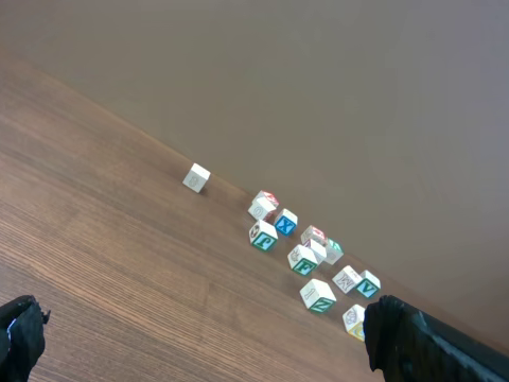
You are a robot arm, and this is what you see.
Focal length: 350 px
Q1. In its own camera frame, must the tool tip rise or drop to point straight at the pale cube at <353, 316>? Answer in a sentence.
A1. To point straight at the pale cube at <353, 316>, the robot's hand shifts in its camera picture down.

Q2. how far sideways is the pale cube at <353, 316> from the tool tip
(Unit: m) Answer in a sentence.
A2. The lateral move that lines the hand up with the pale cube at <353, 316> is 0.196 m to the right.

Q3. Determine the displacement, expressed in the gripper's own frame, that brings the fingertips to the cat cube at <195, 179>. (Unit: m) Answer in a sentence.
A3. The fingertips will meet the cat cube at <195, 179> after a gripper-frame move of 0.024 m to the left, 0.147 m down and 0.419 m forward.

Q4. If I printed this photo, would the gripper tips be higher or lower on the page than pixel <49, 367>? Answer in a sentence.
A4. In the photo, the gripper tips appear higher than pixel <49, 367>.

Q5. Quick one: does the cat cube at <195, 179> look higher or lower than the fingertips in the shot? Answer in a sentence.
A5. In the shot, the cat cube at <195, 179> appears higher than the fingertips.

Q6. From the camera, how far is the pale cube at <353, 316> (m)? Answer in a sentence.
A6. From the viewpoint of this photo, the pale cube at <353, 316> is 0.470 m away.

